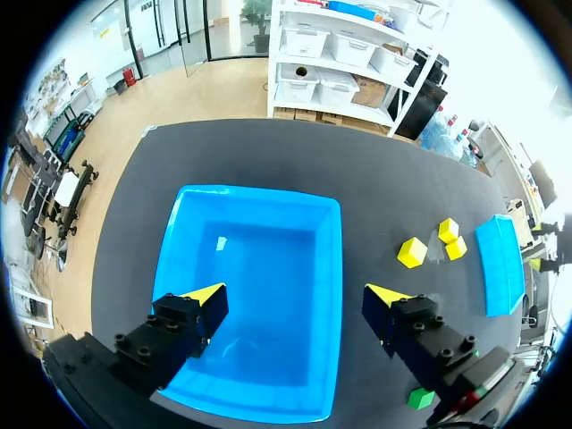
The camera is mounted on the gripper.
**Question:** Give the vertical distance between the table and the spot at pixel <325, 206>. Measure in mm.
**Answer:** It's 69 millimeters up.

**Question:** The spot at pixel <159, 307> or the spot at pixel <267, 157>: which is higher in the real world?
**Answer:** The spot at pixel <159, 307> is higher.

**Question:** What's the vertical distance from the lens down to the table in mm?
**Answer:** It's 231 millimeters up.

